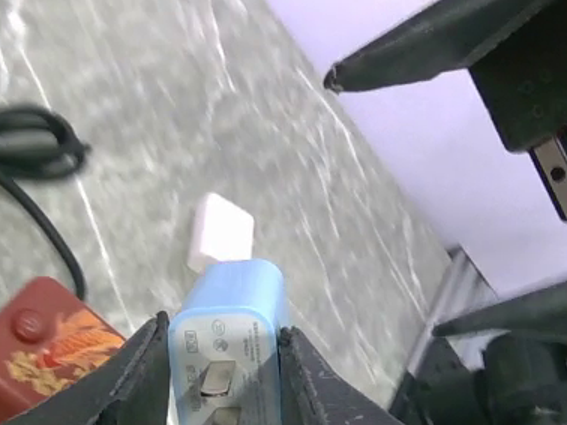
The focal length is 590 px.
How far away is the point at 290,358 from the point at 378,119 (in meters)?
0.671

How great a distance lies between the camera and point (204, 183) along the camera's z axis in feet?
1.623

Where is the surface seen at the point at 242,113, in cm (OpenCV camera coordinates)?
(-4.1, -9.6, 58.4)

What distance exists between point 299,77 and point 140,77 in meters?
0.251

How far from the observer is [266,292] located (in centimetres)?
15.3

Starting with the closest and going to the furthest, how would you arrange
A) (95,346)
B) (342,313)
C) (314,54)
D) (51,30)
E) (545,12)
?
(545,12)
(95,346)
(51,30)
(342,313)
(314,54)

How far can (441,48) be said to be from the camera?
0.205 meters

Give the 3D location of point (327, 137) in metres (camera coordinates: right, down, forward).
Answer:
(0.050, -0.084, 0.683)

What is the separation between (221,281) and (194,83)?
0.424m

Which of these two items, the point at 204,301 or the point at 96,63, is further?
the point at 96,63

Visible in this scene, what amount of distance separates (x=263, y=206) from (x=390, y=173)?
0.903 ft

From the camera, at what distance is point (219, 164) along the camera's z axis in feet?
1.707

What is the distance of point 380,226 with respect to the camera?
67.3 centimetres

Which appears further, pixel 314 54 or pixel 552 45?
pixel 314 54

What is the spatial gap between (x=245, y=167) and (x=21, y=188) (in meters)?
0.234

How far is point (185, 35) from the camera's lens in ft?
1.901

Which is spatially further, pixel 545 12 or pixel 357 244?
pixel 357 244

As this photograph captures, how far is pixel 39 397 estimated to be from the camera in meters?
0.215

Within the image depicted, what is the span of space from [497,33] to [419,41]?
4.0 cm

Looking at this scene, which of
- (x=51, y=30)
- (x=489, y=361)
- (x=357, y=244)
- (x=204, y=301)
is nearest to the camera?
(x=204, y=301)

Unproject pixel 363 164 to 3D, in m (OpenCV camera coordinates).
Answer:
(0.095, -0.056, 0.716)

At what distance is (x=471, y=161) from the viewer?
2.430 feet

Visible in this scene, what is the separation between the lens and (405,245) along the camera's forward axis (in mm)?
694
